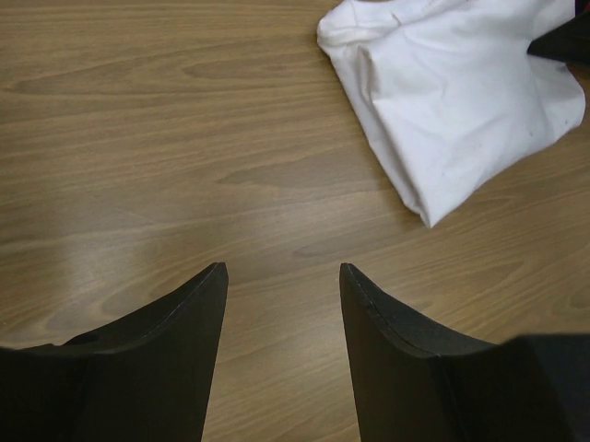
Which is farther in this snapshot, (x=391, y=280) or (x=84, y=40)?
(x=391, y=280)

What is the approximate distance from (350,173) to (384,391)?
0.910 feet

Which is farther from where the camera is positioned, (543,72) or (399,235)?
(543,72)

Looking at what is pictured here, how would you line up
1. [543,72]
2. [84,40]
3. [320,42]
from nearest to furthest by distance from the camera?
[84,40] → [320,42] → [543,72]

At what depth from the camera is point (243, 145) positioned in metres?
0.30

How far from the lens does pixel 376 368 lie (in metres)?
0.08

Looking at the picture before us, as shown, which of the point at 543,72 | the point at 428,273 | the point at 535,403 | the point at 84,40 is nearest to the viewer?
the point at 535,403

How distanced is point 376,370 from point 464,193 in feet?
0.98

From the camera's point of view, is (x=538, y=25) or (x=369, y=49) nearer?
(x=369, y=49)

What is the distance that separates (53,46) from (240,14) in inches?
5.81

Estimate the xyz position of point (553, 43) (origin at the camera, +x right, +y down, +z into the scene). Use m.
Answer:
(0.265, -0.188, 0.369)

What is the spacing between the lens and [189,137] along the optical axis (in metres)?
0.29

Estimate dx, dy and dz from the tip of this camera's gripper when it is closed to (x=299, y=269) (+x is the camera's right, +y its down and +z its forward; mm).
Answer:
(8, 19, 164)

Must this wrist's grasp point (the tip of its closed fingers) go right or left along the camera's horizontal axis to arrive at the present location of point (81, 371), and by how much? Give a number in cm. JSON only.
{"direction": "left", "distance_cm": 2.4}

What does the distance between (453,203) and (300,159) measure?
14.7cm

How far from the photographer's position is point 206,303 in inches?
4.55

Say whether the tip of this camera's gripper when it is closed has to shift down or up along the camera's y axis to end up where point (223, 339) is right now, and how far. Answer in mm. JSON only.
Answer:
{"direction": "down", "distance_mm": 72}

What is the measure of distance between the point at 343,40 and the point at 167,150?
0.18 m

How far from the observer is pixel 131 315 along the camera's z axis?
91mm

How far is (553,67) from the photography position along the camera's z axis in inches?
15.78

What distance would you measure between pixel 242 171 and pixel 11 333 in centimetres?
19.9

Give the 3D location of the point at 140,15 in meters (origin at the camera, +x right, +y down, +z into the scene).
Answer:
(-0.125, -0.167, 0.284)

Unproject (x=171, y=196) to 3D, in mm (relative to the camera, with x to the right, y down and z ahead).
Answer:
(-98, -23, 282)

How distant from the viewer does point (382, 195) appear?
0.35 meters

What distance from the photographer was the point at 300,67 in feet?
1.07

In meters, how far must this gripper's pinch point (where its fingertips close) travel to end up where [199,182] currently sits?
0.17

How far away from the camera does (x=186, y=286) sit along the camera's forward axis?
11.5cm
